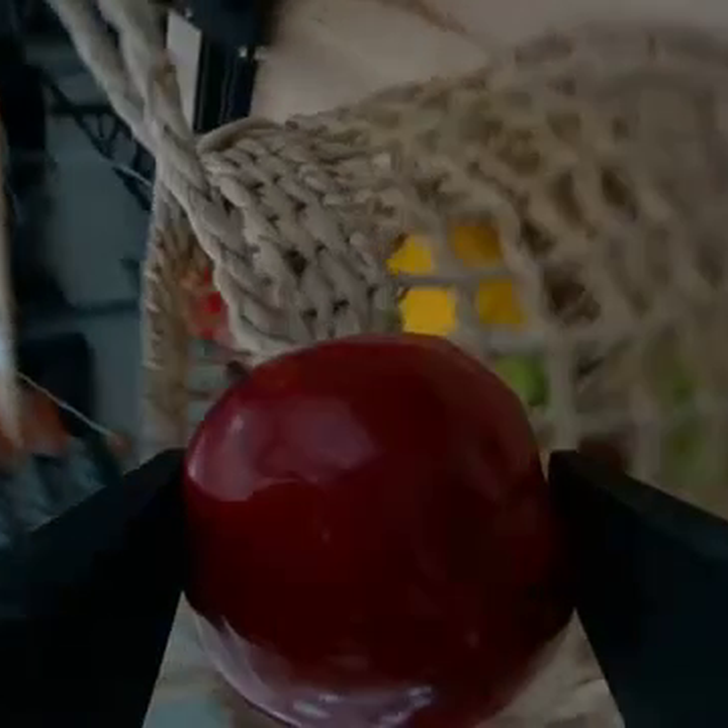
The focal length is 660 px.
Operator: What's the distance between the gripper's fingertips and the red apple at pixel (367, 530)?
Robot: It's 30 mm.
